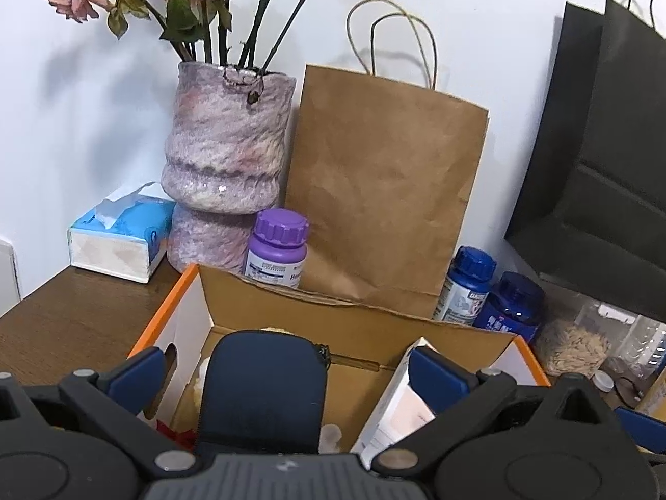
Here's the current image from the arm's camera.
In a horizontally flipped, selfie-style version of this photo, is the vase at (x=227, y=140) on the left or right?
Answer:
Right.
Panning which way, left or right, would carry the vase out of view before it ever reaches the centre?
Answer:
Right.
